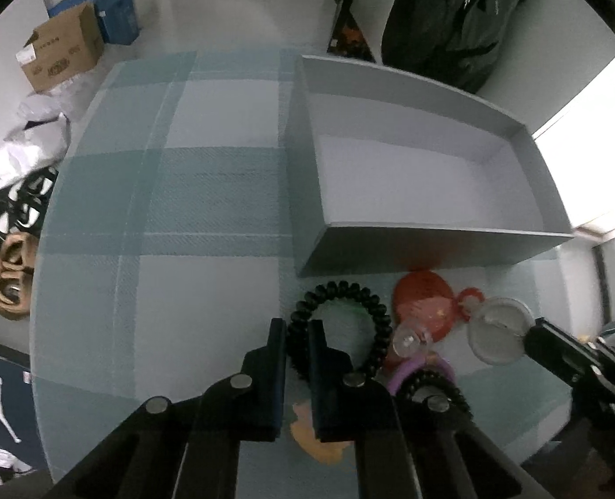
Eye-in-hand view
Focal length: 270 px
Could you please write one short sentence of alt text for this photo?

Dark gripper fingers reach toward small colourful items beside a grey open-topped box on a checked cloth.

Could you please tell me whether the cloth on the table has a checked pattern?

Yes, it does.

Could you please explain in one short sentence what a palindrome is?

A palindrome is a word or phrase that reads the same forwards and backwards, such as "level".

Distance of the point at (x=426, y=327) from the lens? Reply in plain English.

The scene depth at the point at (x=426, y=327) is 5.3 inches.

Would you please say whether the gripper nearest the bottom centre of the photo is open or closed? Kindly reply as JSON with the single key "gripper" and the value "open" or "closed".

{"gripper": "open"}

